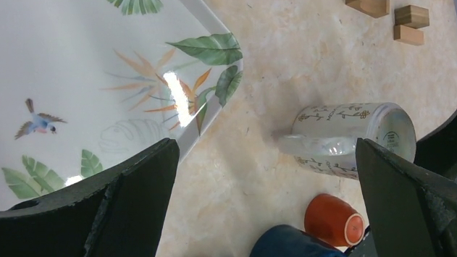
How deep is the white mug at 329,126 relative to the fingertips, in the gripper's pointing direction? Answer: 12.5 cm
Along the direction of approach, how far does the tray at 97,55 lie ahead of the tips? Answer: 12.3 cm
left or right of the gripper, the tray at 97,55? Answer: left
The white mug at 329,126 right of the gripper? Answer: yes
